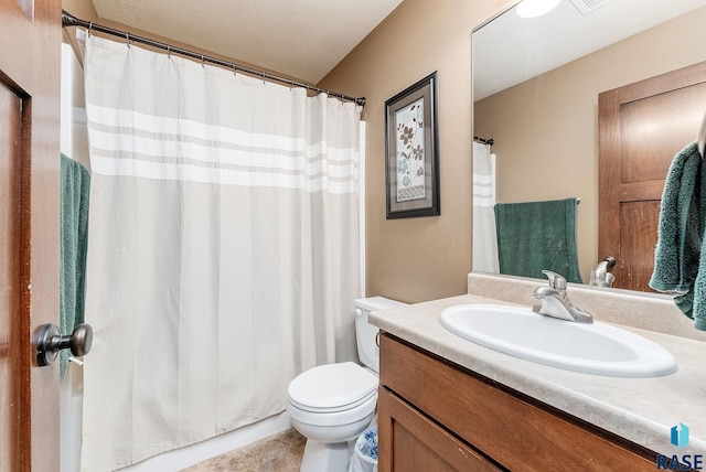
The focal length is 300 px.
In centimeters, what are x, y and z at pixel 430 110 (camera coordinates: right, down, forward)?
(38, -61, 145)

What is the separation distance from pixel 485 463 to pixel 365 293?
137 centimetres

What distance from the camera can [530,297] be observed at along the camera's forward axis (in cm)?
105

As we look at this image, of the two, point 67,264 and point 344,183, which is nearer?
point 67,264

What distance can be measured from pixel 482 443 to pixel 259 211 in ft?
4.56

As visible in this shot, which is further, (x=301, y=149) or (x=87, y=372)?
(x=301, y=149)

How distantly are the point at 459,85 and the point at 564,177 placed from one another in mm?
617

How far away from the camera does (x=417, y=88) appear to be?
5.00 feet

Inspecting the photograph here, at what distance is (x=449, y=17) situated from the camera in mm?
1368

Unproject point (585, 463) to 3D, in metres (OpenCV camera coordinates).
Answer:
(0.38, 0.37, 0.48)

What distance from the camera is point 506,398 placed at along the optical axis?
0.59 m

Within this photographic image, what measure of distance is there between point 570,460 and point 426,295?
3.36ft

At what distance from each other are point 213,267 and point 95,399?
2.29 ft

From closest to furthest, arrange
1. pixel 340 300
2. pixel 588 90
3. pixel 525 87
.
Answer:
pixel 588 90 < pixel 525 87 < pixel 340 300

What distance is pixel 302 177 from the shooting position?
173cm

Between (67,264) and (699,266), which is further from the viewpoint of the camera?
(67,264)

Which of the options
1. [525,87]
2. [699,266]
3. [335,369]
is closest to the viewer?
[699,266]

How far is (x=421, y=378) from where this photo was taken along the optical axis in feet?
2.55

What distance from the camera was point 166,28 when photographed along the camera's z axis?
71.9 inches

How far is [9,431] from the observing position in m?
0.40

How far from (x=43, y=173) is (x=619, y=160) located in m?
1.38

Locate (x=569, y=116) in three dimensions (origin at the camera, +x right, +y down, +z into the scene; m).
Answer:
(0.73, -0.40, 1.00)

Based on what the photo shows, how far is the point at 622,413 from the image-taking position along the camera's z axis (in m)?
0.44
